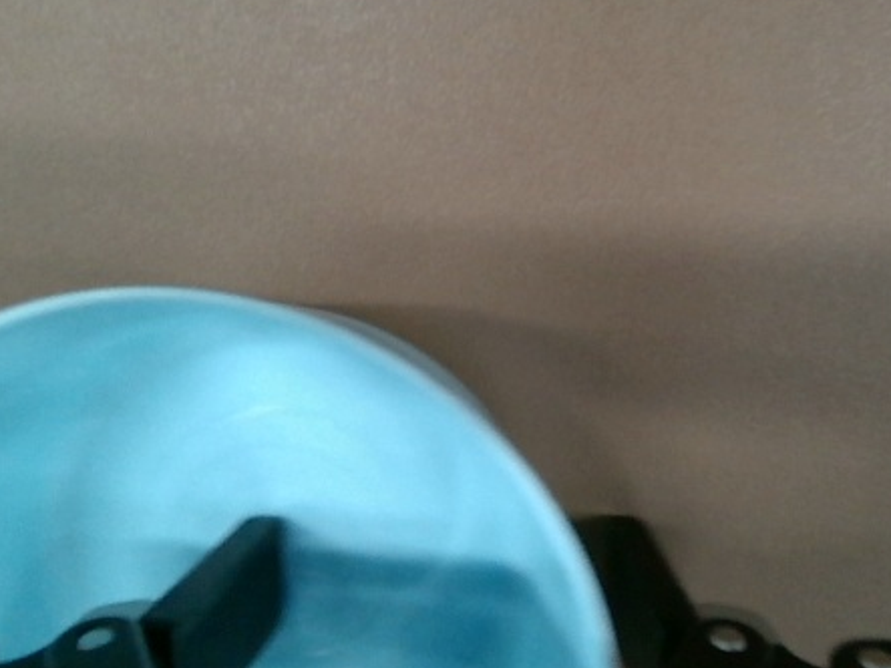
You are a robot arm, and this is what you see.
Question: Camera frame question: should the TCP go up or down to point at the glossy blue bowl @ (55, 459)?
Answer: up

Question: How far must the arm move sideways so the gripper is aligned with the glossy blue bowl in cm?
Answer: left: 6.9

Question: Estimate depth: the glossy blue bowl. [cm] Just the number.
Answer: 13.8

